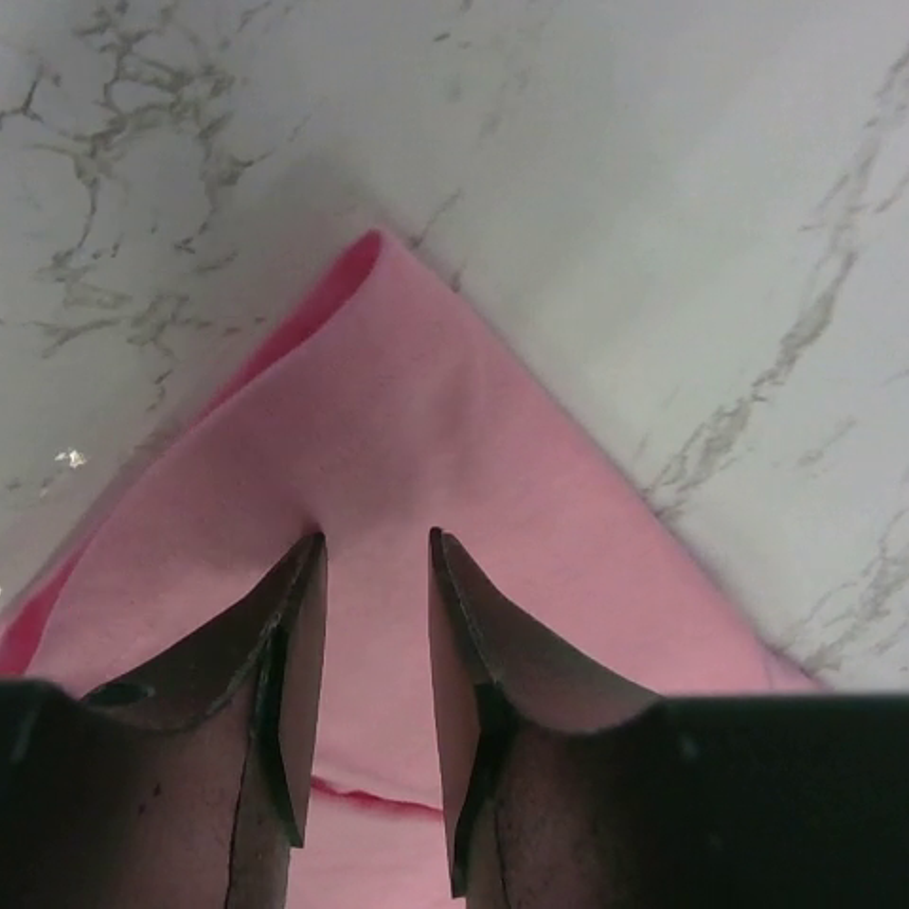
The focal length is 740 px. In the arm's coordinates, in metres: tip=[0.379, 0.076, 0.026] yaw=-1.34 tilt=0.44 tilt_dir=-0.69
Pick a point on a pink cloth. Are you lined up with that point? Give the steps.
Pink cloth: pixel (381, 421)
Where the gripper would land: (360, 525)
Error right in the picture ≈ 0.004 m
Error up in the picture ≈ 0.026 m
Picture right, in the arm's axes = (cos(yaw), sin(yaw)) = (cos(-1.34), sin(-1.34)) = (0.229, -0.973)
Picture up, in the arm's axes = (-sin(yaw), cos(yaw)) = (0.973, 0.229)
Move = error right * picture right + error up * picture up = 0.004 * (0.229, -0.973) + 0.026 * (0.973, 0.229) = (0.026, 0.002) m
New position = tip + move = (0.379, 0.076) + (0.026, 0.002) = (0.405, 0.078) m
Distance to move = sqrt(0.026^2 + 0.002^2) = 0.026 m
Lined up (within 0.02 m)? 0.026 >= 0.02, so no
